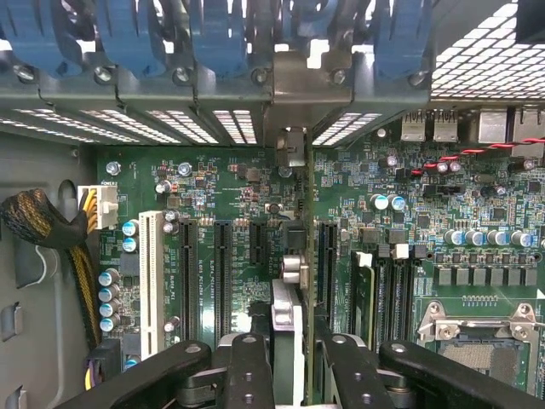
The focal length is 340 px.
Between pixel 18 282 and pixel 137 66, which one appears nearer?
pixel 137 66

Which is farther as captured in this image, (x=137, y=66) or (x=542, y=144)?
(x=542, y=144)

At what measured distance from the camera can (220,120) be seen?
11.8 centimetres

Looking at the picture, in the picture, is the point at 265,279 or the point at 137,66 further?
the point at 265,279

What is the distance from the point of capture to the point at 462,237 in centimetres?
19.9

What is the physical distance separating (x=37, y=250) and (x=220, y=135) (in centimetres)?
9.8

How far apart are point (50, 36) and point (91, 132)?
3.19 inches

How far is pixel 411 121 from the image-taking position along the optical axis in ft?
0.59

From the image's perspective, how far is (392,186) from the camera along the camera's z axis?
0.20 m

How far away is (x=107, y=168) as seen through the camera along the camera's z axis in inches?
7.69

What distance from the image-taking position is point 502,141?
0.558 ft

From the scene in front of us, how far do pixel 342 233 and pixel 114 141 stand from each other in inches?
5.41

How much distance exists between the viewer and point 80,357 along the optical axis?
7.59 inches

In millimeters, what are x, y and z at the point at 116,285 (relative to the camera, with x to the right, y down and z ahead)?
(-92, 45, 198)

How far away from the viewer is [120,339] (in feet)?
0.66

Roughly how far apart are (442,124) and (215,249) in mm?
145

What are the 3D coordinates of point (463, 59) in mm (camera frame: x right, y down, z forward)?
(65, -50, 112)
